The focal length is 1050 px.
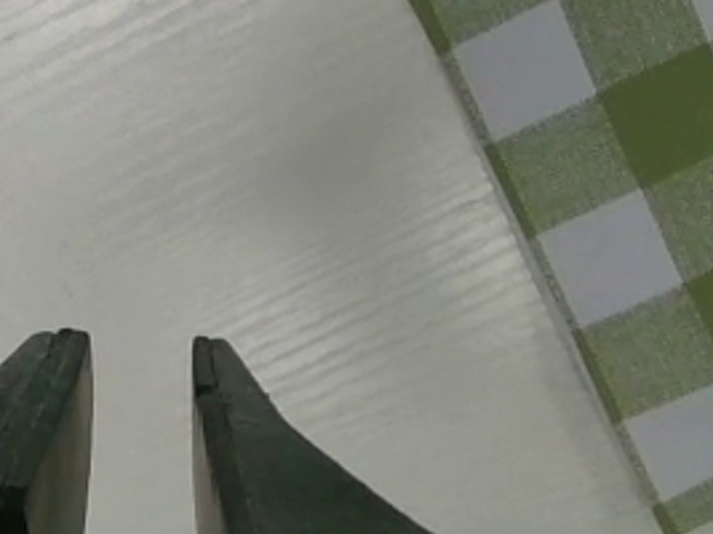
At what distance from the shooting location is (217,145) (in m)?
0.246

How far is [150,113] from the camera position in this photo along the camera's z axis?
0.244 meters

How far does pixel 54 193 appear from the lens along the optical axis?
0.250 meters

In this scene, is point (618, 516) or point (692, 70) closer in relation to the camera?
point (692, 70)

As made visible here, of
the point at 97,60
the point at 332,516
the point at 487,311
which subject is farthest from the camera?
the point at 487,311

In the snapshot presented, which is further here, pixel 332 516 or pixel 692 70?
pixel 692 70

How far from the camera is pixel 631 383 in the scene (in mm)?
265

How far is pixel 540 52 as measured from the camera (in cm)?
24.2

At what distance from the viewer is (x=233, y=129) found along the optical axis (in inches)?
9.66

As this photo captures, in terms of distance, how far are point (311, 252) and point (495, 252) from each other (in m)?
0.043

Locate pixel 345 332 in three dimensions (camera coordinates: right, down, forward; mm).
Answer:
(-3, 16, 261)

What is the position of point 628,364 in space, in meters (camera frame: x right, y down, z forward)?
(0.063, 0.023, 0.264)

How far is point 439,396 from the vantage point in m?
0.266

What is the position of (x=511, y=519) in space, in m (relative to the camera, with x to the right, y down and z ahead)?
(0.038, 0.064, 0.277)

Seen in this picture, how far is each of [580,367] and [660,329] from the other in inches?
0.79

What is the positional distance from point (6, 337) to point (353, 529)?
0.201m

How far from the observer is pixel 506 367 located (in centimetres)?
26.4

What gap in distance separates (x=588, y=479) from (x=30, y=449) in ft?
0.658

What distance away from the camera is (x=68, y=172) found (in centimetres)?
24.8

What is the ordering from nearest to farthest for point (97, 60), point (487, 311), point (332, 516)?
point (332, 516) < point (97, 60) < point (487, 311)

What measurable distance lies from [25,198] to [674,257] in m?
0.154

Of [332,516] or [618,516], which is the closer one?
[332,516]

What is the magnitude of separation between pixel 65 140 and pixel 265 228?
53 mm
